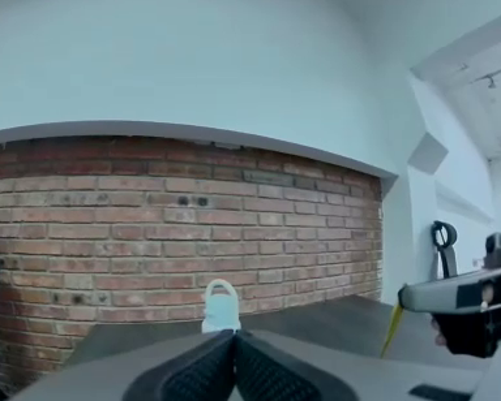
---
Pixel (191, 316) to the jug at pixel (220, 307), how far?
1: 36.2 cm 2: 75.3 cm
1: 36.2 cm

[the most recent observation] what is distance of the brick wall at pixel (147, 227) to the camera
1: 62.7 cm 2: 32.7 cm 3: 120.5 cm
1: 62.7 cm

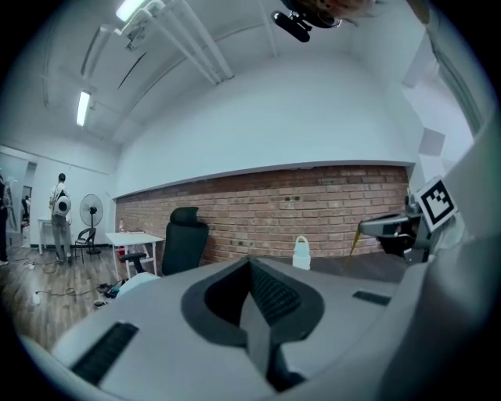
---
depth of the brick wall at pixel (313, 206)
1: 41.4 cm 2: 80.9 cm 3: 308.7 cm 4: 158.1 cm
2: 80.9 cm

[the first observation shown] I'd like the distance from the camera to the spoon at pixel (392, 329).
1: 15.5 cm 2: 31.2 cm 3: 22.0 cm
1: 15.5 cm

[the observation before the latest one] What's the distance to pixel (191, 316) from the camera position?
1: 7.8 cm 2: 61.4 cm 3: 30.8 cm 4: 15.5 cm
2: 61.4 cm

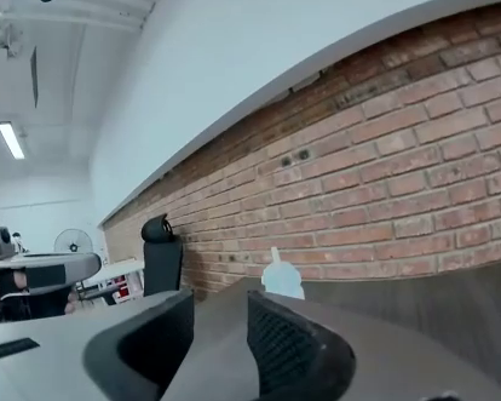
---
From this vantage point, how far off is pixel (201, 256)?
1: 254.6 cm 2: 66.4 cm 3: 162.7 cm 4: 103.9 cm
4: 103.9 cm

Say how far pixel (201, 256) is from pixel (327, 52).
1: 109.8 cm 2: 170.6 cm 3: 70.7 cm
1: 109.8 cm

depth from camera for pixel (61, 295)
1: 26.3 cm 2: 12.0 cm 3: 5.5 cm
2: 12.0 cm

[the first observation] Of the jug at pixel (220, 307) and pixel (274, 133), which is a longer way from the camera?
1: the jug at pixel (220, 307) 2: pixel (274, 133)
2: pixel (274, 133)

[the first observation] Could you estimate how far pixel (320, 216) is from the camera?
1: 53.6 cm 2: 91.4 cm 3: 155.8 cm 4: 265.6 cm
2: 91.4 cm

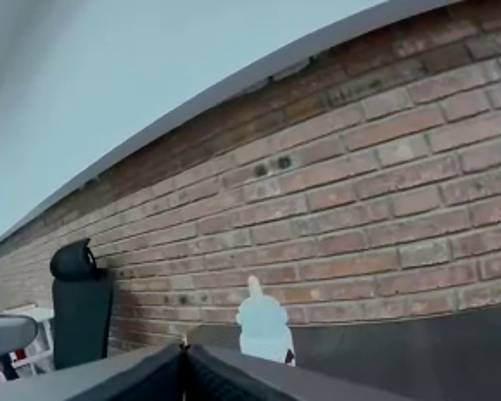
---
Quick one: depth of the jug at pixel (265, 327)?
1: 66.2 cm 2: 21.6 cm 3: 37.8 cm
3: 37.8 cm

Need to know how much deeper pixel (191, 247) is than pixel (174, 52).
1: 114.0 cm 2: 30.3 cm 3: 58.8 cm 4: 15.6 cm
4: 15.6 cm

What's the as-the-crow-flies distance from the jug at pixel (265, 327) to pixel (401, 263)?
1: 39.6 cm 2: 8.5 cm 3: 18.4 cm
1: 39.6 cm

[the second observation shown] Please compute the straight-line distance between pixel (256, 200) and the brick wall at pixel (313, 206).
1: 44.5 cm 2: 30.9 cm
1: 44.5 cm

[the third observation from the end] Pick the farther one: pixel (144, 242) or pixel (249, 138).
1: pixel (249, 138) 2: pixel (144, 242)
2: pixel (144, 242)

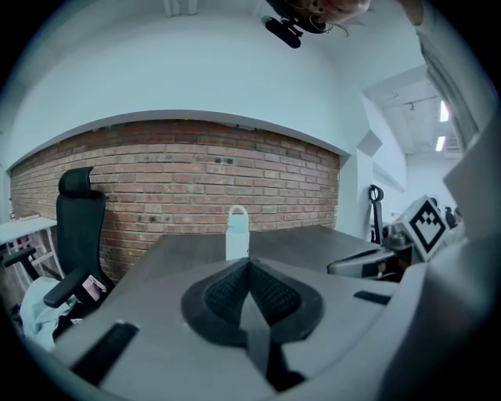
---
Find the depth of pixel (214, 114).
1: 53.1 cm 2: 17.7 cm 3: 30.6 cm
1: 53.1 cm

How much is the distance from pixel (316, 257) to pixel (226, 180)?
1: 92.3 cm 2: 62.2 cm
2: 62.2 cm

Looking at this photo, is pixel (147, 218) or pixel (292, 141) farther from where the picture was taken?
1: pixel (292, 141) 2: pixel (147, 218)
1: pixel (292, 141)

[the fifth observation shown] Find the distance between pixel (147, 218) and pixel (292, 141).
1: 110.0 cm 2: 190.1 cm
1: 110.0 cm

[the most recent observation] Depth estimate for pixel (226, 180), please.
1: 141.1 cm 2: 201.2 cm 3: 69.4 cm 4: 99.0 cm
3: 69.4 cm

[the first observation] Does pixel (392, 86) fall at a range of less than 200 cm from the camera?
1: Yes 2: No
1: Yes

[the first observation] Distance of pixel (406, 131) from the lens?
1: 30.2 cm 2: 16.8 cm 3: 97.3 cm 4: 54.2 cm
3: 97.3 cm

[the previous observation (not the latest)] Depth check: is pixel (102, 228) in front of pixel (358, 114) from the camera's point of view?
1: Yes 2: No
2: No

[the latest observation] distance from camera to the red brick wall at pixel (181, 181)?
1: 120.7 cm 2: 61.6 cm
2: 61.6 cm

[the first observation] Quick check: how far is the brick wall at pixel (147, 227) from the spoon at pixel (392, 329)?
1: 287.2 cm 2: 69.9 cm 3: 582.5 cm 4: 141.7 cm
2: 69.9 cm

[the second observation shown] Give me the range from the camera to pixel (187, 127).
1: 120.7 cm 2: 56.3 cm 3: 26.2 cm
1: 120.7 cm

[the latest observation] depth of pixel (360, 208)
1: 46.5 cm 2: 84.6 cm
2: 84.6 cm

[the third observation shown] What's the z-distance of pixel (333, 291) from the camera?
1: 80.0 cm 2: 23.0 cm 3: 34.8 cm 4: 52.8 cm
4: 52.8 cm

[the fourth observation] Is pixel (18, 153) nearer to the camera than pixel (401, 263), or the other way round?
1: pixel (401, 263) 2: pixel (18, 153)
1: pixel (401, 263)

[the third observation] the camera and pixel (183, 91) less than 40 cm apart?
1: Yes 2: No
2: No

